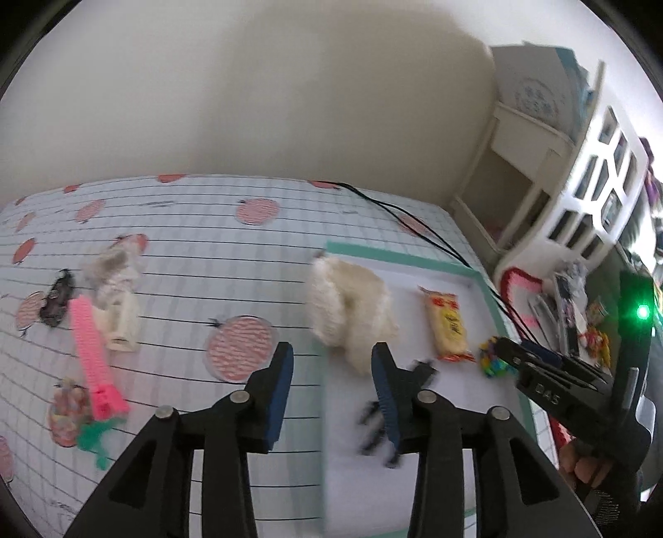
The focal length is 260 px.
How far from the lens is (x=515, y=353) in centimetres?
16.4

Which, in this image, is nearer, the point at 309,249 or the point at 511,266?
the point at 309,249

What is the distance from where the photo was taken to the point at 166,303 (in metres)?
0.22

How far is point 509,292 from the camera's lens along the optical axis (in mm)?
361

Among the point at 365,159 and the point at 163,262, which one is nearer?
the point at 163,262

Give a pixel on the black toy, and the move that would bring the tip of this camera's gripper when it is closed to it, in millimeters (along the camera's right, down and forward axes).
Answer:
(390,418), offset (21, 11, -54)

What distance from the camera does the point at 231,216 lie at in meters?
0.33

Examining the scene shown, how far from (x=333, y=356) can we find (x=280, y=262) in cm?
13.0

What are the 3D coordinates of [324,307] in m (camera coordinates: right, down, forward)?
(-0.005, 0.017, 0.194)

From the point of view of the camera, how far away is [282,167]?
1.624 feet

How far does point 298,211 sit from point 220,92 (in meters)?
0.30

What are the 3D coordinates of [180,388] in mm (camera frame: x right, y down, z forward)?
(-127, 88, 176)

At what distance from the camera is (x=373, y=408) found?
0.637 feet

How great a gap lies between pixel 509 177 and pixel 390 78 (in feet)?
1.27

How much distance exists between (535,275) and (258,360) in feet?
1.65

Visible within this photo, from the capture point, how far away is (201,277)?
0.26 m

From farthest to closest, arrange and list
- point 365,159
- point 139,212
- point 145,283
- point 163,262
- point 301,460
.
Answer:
1. point 365,159
2. point 139,212
3. point 163,262
4. point 145,283
5. point 301,460

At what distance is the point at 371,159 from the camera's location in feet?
1.65
